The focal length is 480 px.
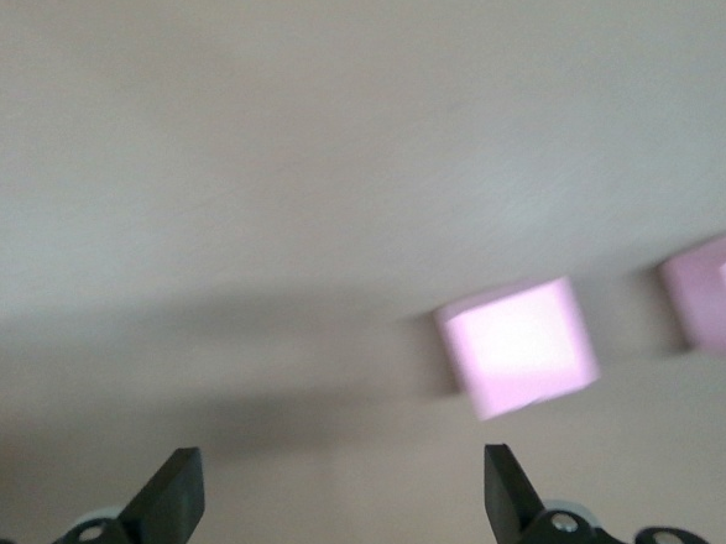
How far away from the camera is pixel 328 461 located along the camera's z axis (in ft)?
1.061

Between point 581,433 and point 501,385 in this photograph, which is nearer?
point 501,385

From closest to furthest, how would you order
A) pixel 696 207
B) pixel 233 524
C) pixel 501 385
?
pixel 501 385 → pixel 696 207 → pixel 233 524

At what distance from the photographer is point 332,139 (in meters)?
0.317

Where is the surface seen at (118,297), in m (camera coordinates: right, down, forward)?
(-0.165, 0.017, 0.327)

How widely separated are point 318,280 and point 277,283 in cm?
2.7

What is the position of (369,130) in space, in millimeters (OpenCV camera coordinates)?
(4, -93, 315)

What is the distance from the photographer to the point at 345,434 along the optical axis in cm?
32.2

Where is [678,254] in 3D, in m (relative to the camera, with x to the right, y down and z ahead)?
(0.208, -0.012, 0.307)

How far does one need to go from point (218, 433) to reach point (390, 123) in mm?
238

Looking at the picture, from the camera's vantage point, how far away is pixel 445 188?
1.030ft

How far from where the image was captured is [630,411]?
0.312 meters

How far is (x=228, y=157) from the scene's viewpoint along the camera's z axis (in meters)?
0.321

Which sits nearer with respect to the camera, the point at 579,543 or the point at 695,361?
the point at 579,543

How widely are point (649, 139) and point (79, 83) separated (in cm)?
37.9

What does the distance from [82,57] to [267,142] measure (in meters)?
0.137

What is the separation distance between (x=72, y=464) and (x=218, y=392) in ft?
0.377

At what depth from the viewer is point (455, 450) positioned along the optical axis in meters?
0.319

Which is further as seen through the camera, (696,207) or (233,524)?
(233,524)

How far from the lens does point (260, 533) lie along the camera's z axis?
0.327 meters

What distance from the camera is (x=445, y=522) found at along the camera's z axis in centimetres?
32.1

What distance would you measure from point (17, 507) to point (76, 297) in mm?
153

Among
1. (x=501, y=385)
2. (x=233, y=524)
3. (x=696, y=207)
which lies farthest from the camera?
(x=233, y=524)
